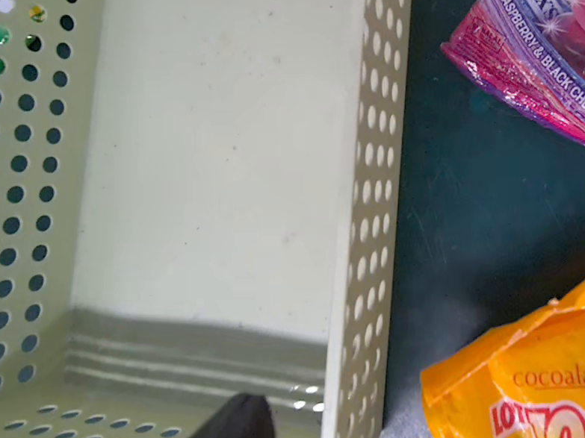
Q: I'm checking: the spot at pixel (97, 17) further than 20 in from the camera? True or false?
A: false
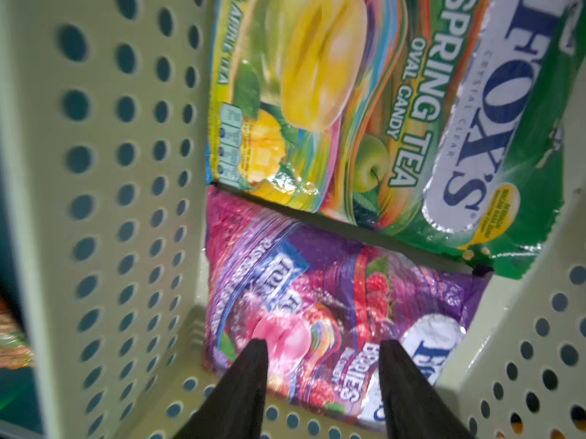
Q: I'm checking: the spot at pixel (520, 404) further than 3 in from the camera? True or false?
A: true
